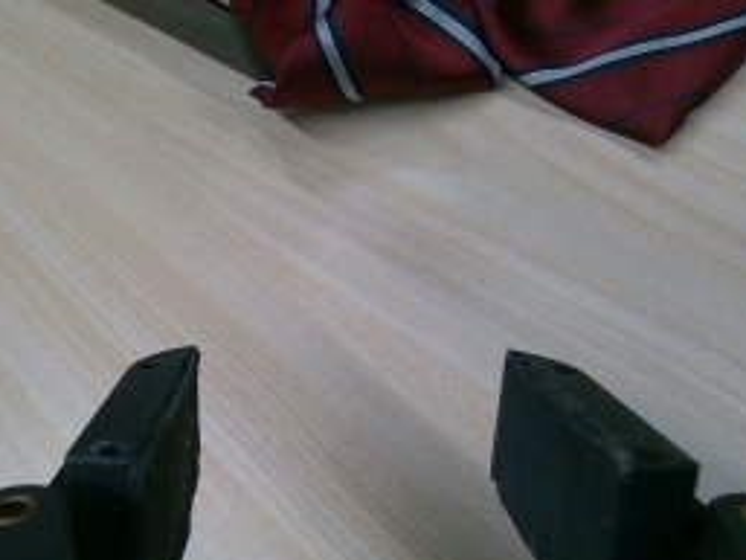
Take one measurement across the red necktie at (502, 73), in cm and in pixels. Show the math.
Real size ≈ 11.9 cm
Edge pixels: (268, 73), (732, 73)
Apparent size = 732 - 268 = 464 px
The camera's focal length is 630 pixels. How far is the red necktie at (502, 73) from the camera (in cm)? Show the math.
Distance from the camera = focal length × real size / apparent size = 630 × 11.9 / 464 = 16.2 cm
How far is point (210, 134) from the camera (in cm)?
20.8
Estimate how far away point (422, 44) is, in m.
0.174
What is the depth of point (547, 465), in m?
0.083
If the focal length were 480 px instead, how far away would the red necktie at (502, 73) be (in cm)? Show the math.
Distance from the camera = focal length × real size / apparent size = 480 × 11.9 / 464 = 12.3 cm
